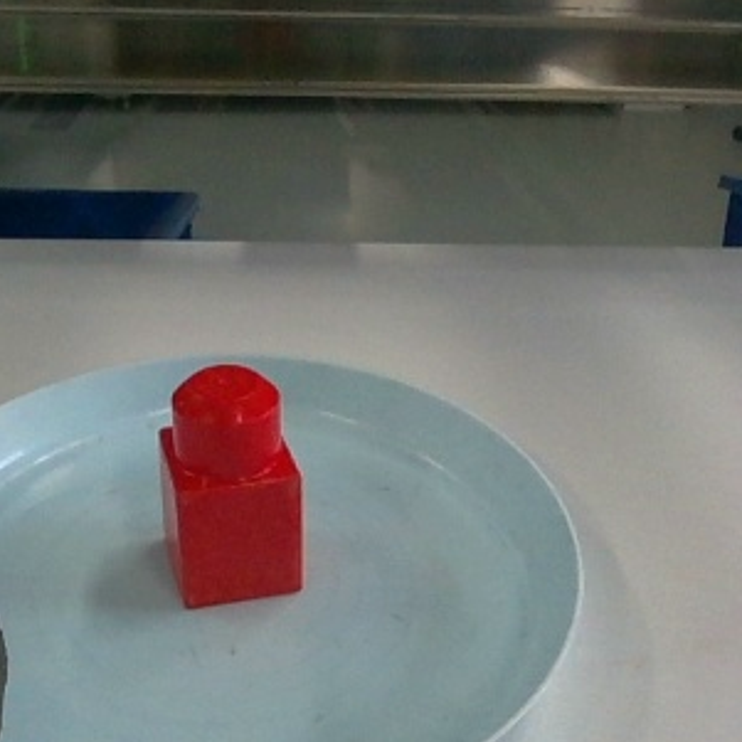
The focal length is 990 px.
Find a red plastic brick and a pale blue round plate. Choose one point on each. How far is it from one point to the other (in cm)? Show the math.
Red plastic brick: at (232, 491), depth ≈ 24.1 cm
Pale blue round plate: at (462, 642), depth ≈ 25.3 cm
Offset across the image ≈ 7.0 cm
Depth offset = 25.3 − 24.1 = 1.2 cm
Total distance = √(offset across the image² + depth offset²) = √(7.0² + 1.2²) = 7.1 cm
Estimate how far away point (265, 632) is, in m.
0.254
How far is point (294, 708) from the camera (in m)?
0.234
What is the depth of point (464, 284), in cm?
46.1
